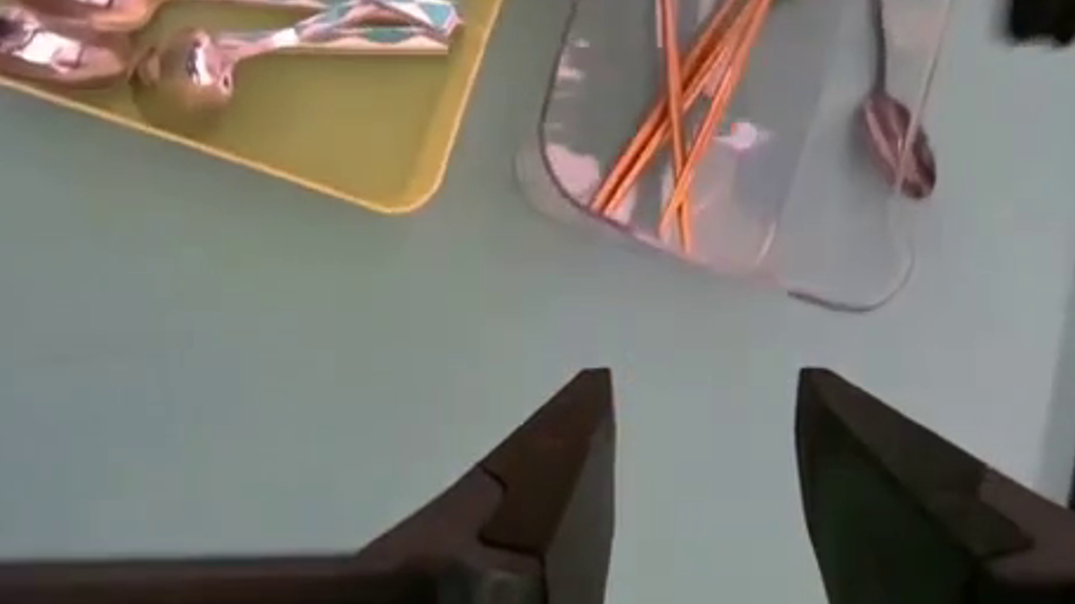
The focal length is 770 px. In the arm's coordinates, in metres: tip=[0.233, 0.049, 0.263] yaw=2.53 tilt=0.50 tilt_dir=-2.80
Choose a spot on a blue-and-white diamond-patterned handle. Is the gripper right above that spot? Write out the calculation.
Blue-and-white diamond-patterned handle: at (425, 10)
Where the gripper would land: (483, 342)
Gap right in the picture ≈ -0.031 m
Gap up in the picture ≈ 0.137 m
Picture right, in the arm's axes = (cos(yaw), sin(yaw)) = (cos(2.53), sin(2.53)) = (-0.819, 0.574)
Picture up, in the arm's axes = (-sin(yaw), cos(yaw)) = (-0.574, -0.819)
Move = gap right * picture right + gap up * picture up = -0.031 * (-0.819, 0.574) + 0.137 * (-0.574, -0.819) = (-0.053, -0.130) m
Goal = tip + move = (0.233, 0.049) + (-0.053, -0.130) = (0.180, -0.081) m
Distance to move = sqrt((-0.053)^2 + (-0.130)^2) = 0.140 m
Lined up (within 0.02 m)? 0.140 >= 0.02, so no
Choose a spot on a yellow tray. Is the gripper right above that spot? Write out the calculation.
Yellow tray: at (340, 121)
Where the gripper would land: (483, 342)
Gap right in the picture ≈ -0.065 m
Gap up in the picture ≈ 0.098 m
Picture right, in the arm's axes = (cos(yaw), sin(yaw)) = (cos(2.53), sin(2.53)) = (-0.819, 0.574)
Picture up, in the arm's axes = (-sin(yaw), cos(yaw)) = (-0.574, -0.819)
Move = gap right * picture right + gap up * picture up = -0.065 * (-0.819, 0.574) + 0.098 * (-0.574, -0.819) = (-0.003, -0.118) m
Goal = tip + move = (0.233, 0.049) + (-0.003, -0.118) = (0.230, -0.069) m
Distance to move = sqrt((-0.003)^2 + (-0.118)^2) = 0.118 m
Lined up (within 0.02 m)? 0.118 >= 0.02, so no
